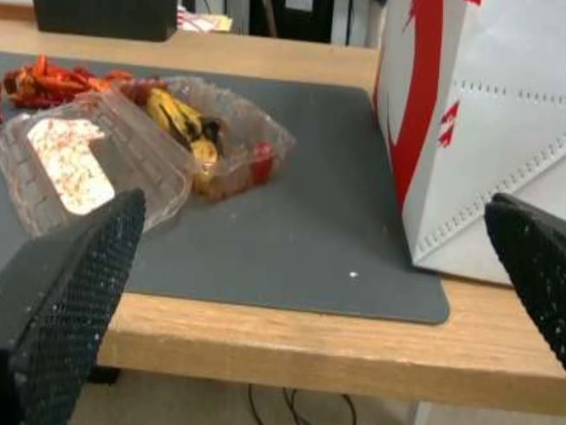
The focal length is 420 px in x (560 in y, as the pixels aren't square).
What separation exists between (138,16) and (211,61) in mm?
170

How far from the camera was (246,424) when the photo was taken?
3.735 feet

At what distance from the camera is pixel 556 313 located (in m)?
0.10

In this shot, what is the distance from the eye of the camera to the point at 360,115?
0.54 meters

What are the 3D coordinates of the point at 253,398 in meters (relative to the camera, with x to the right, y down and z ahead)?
(-0.084, 0.391, 1.198)

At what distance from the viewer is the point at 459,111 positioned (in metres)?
0.24

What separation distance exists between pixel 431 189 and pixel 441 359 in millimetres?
77

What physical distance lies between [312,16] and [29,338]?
2959mm

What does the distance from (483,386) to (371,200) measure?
16.6 centimetres

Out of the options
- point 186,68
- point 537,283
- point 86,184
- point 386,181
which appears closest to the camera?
point 537,283

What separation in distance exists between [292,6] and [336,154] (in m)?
2.58

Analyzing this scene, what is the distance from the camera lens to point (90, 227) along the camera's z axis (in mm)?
99

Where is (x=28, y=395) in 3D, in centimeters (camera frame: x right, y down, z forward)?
(-4.5, 2.4, 7.4)

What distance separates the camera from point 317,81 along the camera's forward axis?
2.095 feet

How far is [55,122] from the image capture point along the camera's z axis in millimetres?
373

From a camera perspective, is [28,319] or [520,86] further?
[520,86]

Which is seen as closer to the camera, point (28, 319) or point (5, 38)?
point (28, 319)

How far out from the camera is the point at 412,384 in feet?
0.79

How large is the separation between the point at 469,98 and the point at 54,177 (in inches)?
11.68

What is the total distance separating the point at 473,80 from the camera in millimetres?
235

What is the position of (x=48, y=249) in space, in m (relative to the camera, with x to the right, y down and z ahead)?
(-0.052, 0.006, 0.092)

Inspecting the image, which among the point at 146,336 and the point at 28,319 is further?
the point at 146,336

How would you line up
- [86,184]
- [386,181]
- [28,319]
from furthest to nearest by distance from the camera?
[386,181] > [86,184] > [28,319]
